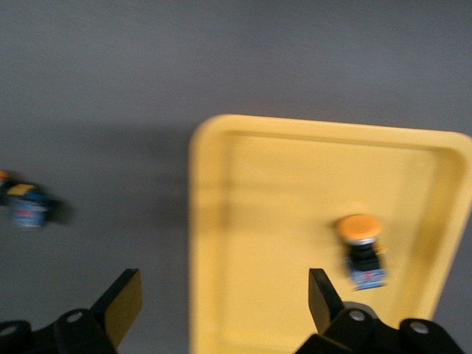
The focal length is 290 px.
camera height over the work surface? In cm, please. 29.1
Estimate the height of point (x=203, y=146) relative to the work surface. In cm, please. 3.3
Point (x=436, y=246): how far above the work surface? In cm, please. 2.3
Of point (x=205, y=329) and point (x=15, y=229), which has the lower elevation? point (x=15, y=229)
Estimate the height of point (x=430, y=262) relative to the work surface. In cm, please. 2.3
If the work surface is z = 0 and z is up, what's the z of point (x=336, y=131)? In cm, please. 2.8
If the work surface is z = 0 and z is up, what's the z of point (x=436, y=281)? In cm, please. 2.8
